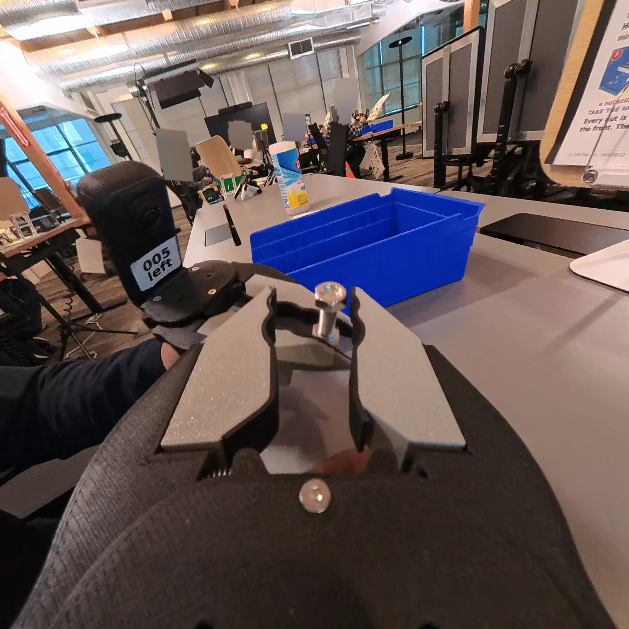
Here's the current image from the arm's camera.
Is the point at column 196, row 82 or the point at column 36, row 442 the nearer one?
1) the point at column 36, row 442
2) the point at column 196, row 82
1
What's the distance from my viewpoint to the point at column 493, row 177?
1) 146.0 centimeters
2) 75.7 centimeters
2
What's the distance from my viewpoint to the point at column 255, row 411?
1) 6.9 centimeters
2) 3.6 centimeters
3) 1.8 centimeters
1
